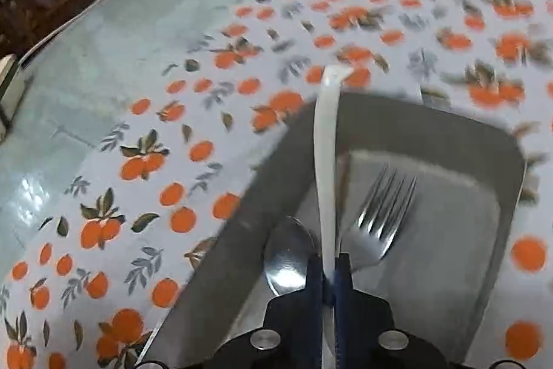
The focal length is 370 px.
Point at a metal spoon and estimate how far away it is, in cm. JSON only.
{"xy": [287, 251], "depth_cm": 19.2}
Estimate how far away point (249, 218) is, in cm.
18.5
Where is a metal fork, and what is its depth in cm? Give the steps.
Location: (371, 235)
Edges: (360, 210), (397, 231)
Span in pixels = √((397 - 360)² + (231 - 210)²) = 43 px
Real span ≈ 2.5 cm
Distance from the camera = focal length × real span / span in pixels = 370 × 2.5 / 43 = 21.5 cm
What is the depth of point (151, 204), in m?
0.260
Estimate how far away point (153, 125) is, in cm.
31.7
